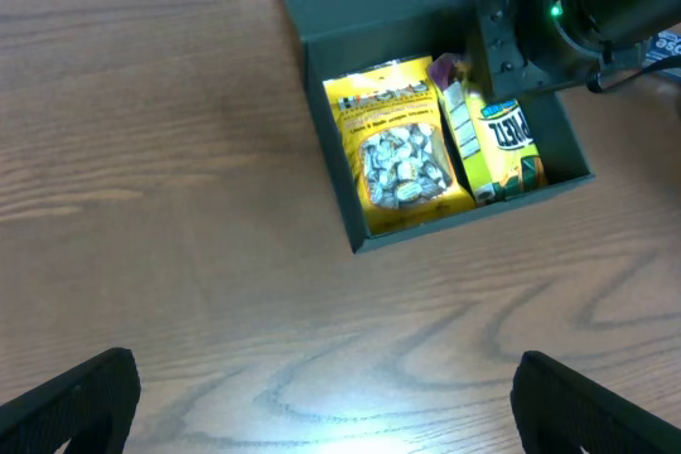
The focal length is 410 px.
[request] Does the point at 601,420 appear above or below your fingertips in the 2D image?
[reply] Below.
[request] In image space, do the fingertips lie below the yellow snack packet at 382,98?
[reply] Yes.
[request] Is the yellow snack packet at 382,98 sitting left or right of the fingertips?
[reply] Right.
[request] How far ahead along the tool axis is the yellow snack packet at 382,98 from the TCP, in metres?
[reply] 0.342 metres.
